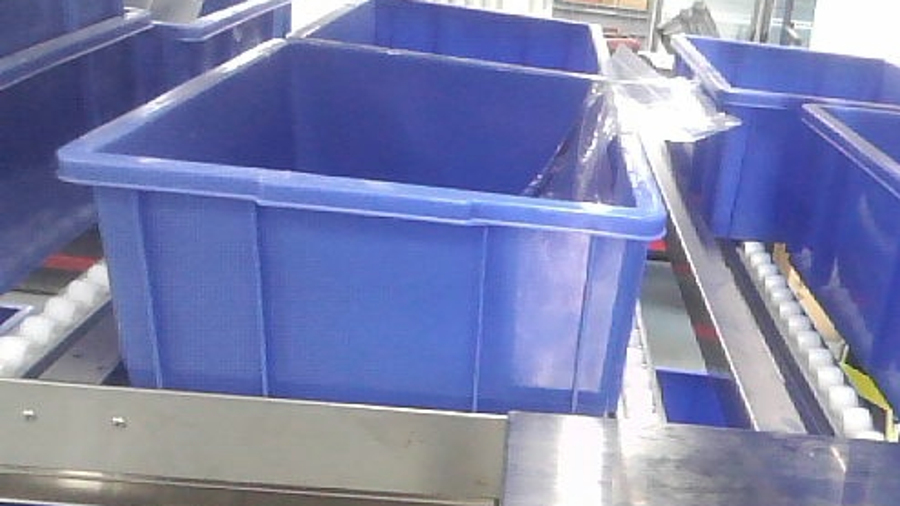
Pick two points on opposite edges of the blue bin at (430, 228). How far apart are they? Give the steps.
Real size ~ 31.8 cm
Edges: (99, 205), (646, 244)
Size in pixels = sqrt((646 - 99)**2 + (244 - 205)**2) = 548 px
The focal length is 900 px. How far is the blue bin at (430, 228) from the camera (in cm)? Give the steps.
Distance = focal length * real size / size in pixels = 900 * 31.8 / 548 = 52.2 cm
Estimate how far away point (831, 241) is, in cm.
88.2
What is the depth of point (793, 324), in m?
0.852
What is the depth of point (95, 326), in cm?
65.6
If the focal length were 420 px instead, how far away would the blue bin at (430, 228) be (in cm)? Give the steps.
Distance = focal length * real size / size in pixels = 420 * 31.8 / 548 = 24.4 cm
